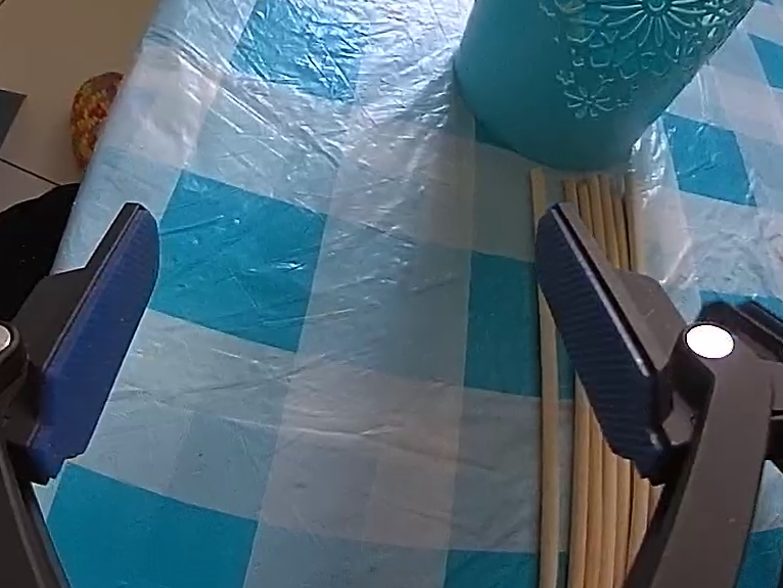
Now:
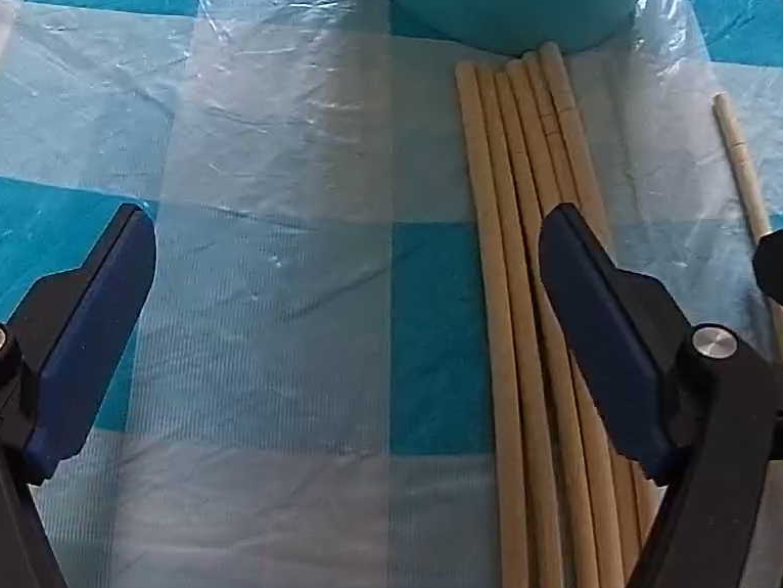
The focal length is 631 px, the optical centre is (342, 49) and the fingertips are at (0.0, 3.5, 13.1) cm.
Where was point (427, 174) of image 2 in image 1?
[495, 227]
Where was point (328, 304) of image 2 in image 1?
[429, 292]
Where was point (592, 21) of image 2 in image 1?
[604, 150]
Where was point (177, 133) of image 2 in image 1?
[340, 176]
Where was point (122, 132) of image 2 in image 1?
[303, 168]
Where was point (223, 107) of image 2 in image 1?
[369, 166]
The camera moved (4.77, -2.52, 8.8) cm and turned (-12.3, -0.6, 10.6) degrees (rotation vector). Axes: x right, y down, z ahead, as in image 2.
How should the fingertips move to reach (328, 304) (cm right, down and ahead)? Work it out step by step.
Same point in image 1: (429, 292)
Lens distortion: small
With the camera's turn undone = (429, 292) rotated by (12.3, 0.6, -10.6) degrees = (460, 128)
Disparity in y = 128 - 304 = -176 px
Pixels from centre = 128 - 49 = 79 px
Depth = (focal length * move down - pixels from centre * move ahead) / disparity = (631 * (-2.52) - 79 * 8.8) / (-176) = (-1590.12 - 695.2) / (-176) = -2285.32 / (-176) = 13.0 cm
Right of the camera ~ -0.3 cm
Down from the camera ~ 5.6 cm
Offset = (right, down, depth) - fingertips = (-0.3, 5.6, 13.0) - (0.0, 3.5, 13.1) = (-0.3, 2.1, -0.1) cm
Is that point where the fingertips would close? no
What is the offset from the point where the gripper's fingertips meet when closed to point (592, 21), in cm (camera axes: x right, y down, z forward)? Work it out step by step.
Same point in image 1: (604, 150)
Lens distortion: too large to triangulate
Depth ~ 17.0 cm
Right of the camera ~ 7.1 cm
Down from the camera ~ -0.8 cm
Offset = (right, down, depth) - fingertips = (7.1, -0.8, 17.0) - (0.0, 3.5, 13.1) = (7.1, -4.3, 3.9) cm
Is that point where the fingertips would close? no
